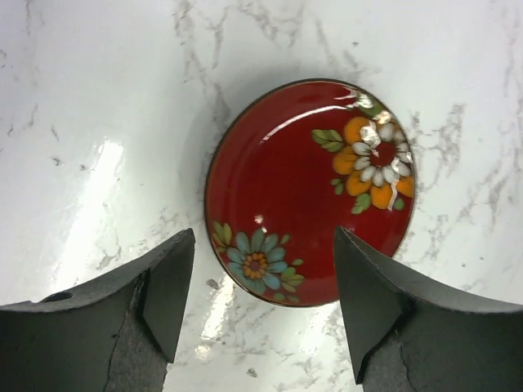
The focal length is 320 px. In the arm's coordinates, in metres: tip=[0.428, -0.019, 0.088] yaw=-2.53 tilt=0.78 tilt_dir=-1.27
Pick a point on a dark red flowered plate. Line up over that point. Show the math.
Dark red flowered plate: pixel (315, 158)
Going straight down, the gripper lands at: (234, 212)
Gap right in the picture: about 0.058 m
Gap up in the picture: about 0.034 m
Picture right, in the arm's axes = (cos(yaw), sin(yaw)) = (cos(-2.53), sin(-2.53)) = (-0.819, -0.574)
Picture up, in the arm's axes = (-sin(yaw), cos(yaw)) = (0.574, -0.819)
Move = gap right * picture right + gap up * picture up = 0.058 * (-0.819, -0.574) + 0.034 * (0.574, -0.819) = (-0.028, -0.061) m
Goal = tip + move = (0.428, -0.019) + (-0.028, -0.061) = (0.400, -0.080) m
Distance to move = sqrt((-0.028)^2 + (-0.061)^2) = 0.067 m
Lined up before the move (within 0.02 m)? 0.067 >= 0.02, so no
